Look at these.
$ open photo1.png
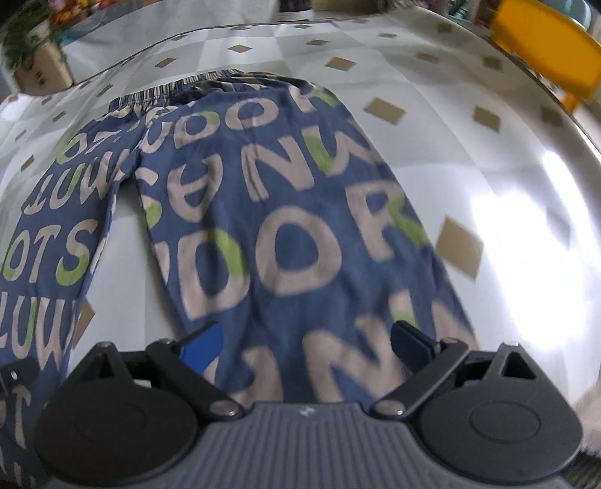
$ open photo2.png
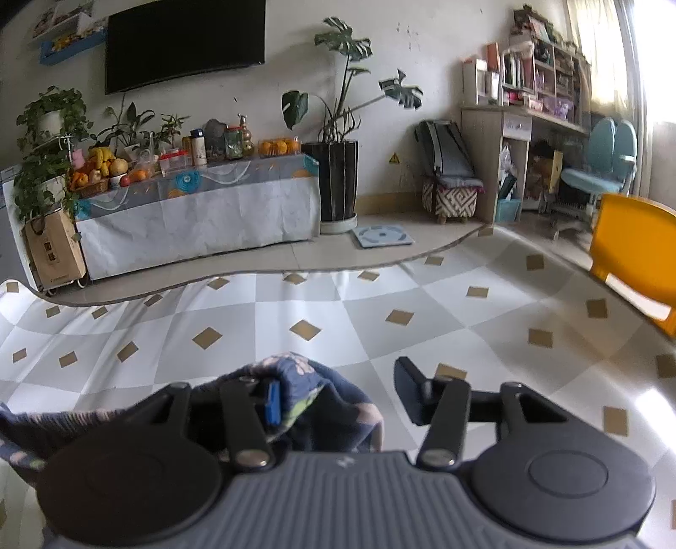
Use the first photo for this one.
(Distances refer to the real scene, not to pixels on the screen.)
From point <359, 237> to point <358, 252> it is 14mm.
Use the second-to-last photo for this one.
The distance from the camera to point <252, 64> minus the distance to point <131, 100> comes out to 95mm.
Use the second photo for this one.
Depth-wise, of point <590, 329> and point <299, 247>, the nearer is point <590, 329>.
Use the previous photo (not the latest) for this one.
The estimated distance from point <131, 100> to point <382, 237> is 437mm.
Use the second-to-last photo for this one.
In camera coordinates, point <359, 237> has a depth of 212mm.
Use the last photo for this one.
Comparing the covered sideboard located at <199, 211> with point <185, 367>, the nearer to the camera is point <185, 367>.
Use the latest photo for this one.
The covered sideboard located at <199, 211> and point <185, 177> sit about 175mm from each other.
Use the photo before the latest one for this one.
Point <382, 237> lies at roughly 212mm from the camera.
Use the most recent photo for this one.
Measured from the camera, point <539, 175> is 1909mm away.
